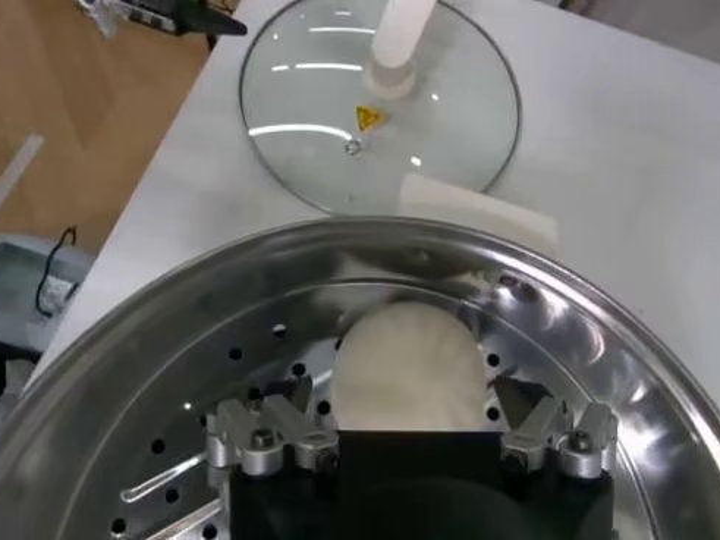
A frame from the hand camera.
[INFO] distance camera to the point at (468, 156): 18.1 inches.
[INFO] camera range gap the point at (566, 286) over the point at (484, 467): 1.7 inches.
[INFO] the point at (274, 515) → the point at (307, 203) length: 13.3 inches.
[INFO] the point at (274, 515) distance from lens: 5.2 inches.
